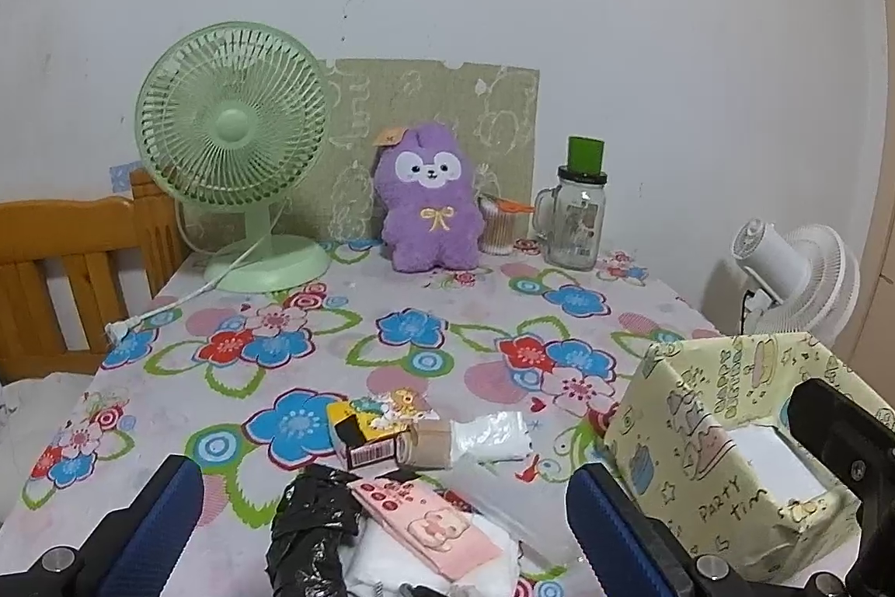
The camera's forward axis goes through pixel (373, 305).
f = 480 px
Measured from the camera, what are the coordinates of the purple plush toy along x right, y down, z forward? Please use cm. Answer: (7.0, -13.9, 61.2)
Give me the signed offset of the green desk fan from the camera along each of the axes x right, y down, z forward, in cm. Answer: (-15.3, -21.8, 43.5)
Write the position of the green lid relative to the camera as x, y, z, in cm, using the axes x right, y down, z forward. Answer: (27.2, -24.1, 58.2)
